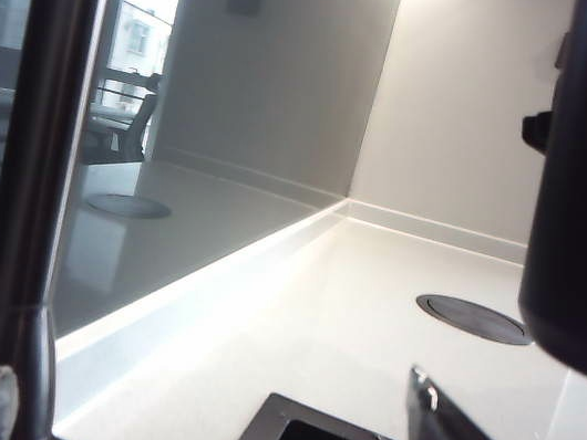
To aim the arm at the mug located at (x=572, y=207), jog it 8.6 cm to the right and 1.4 cm up.
Measured from the fingertips, the faucet located at (x=50, y=140) is 11.1 cm away.
Looking through the camera, the mug located at (x=572, y=207) is about 12.4 cm away.
